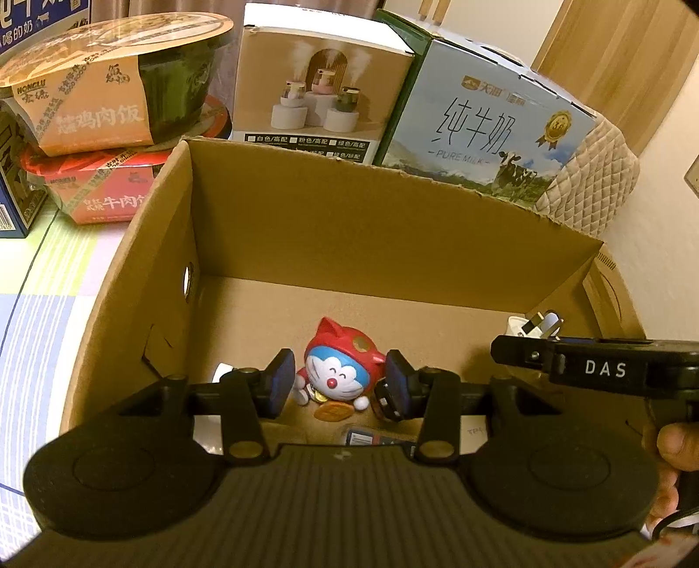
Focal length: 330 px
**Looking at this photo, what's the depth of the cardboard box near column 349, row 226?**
Maybe 0.210 m.

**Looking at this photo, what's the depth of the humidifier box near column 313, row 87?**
Maybe 0.214 m.

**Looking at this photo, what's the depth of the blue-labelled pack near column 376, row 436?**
Maybe 0.182 m.

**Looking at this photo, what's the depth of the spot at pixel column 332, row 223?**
Maybe 0.207 m.

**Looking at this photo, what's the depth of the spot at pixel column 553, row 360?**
Maybe 0.130 m.

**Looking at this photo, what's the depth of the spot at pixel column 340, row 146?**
Maybe 0.268 m.

